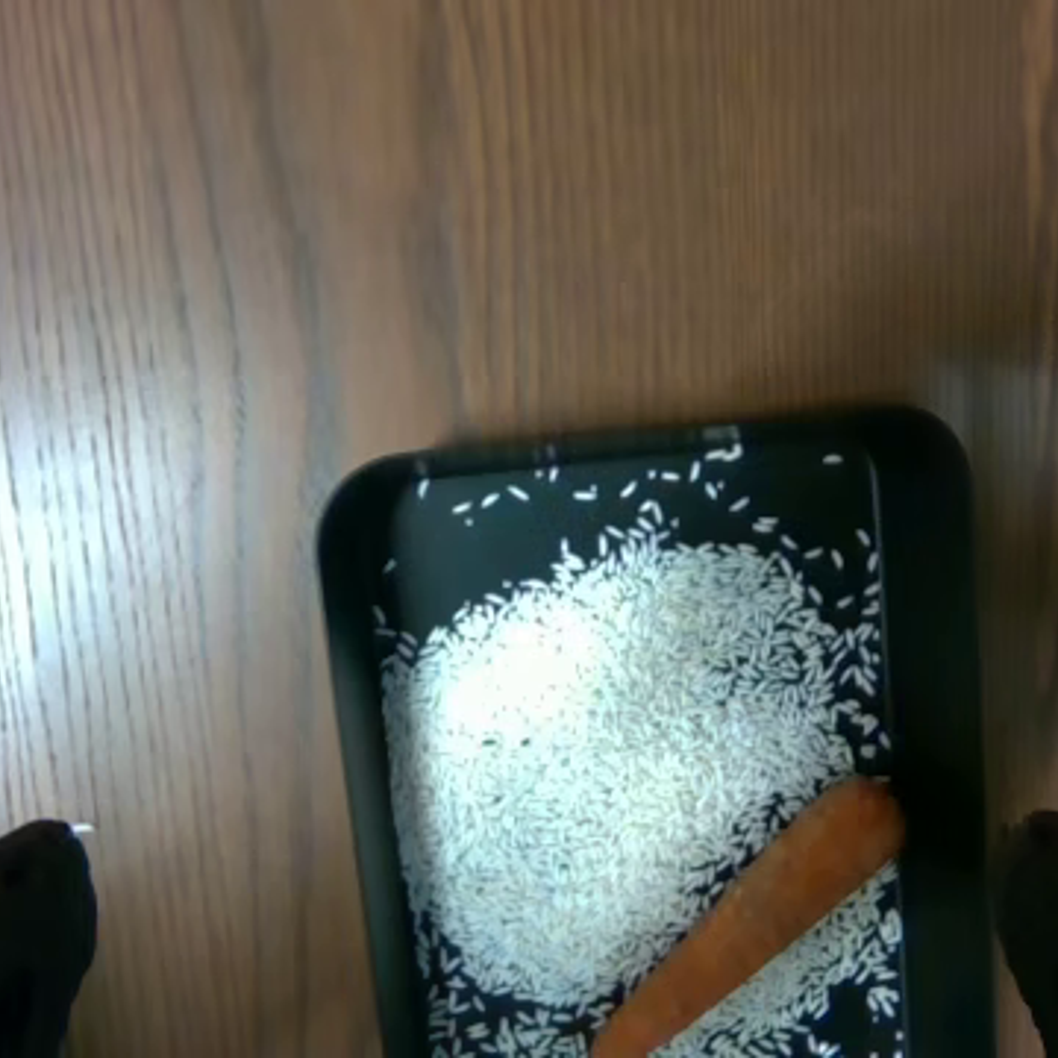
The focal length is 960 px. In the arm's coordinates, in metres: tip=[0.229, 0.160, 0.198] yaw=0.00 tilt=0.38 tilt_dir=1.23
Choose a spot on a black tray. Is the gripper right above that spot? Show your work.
Black tray: pixel (891, 489)
Going straight down, the gripper lands at: (446, 570)
Error right in the image ≈ 0.142 m
Error up in the image ≈ 0.026 m
Image right, in the arm's axes = (cos(yaw), sin(yaw)) = (cos(0.00), sin(0.00)) = (1.000, 0.000)
Image up, in the arm's axes = (-sin(yaw), cos(yaw)) = (0.000, 1.000)
Move = error right × image right + error up × image up = 0.142 × (1.000, 0.000) + 0.026 × (0.000, 1.000) = (0.142, 0.026) m
Target = tip + move = (0.229, 0.160) + (0.142, 0.026) = (0.371, 0.186) m
Length of the move = √(0.142² + 0.026²) = 0.144 m
Lined up (within 0.02 m)? 0.144 ≥ 0.02, so no
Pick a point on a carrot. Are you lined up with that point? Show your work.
Carrot: pixel (839, 839)
Going straight down, the gripper lands at: (446, 570)
Error right in the image ≈ 0.122 m
Error up in the image ≈ -0.084 m
Image right, in the arm's axes = (cos(yaw), sin(yaw)) = (cos(0.00), sin(0.00)) = (1.000, 0.000)
Image up, in the arm's axes = (-sin(yaw), cos(yaw)) = (0.000, 1.000)
Move = error right × image right + error up × image up = 0.122 × (1.000, 0.000) + (-0.084) × (0.000, 1.000) = (0.122, -0.084) m
Target = tip + move = (0.229, 0.160) + (0.122, -0.084) = (0.351, 0.076) m
Length of the move = √(0.122² + (-0.084)²) = 0.148 m
Lined up (within 0.02 m)? 0.148 ≥ 0.02, so no
